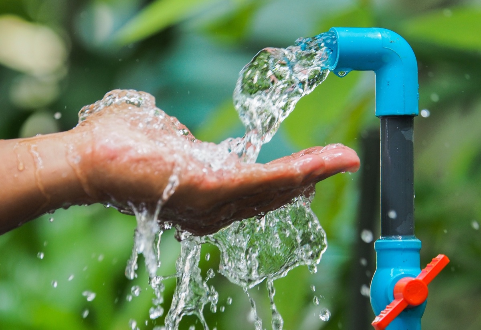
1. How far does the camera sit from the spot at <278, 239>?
594 mm
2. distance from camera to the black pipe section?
531 mm
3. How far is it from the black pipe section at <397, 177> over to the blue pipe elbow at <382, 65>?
72 mm
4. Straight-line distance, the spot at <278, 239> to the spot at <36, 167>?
181 mm
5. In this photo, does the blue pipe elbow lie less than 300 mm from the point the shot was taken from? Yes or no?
no
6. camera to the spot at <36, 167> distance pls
505 mm
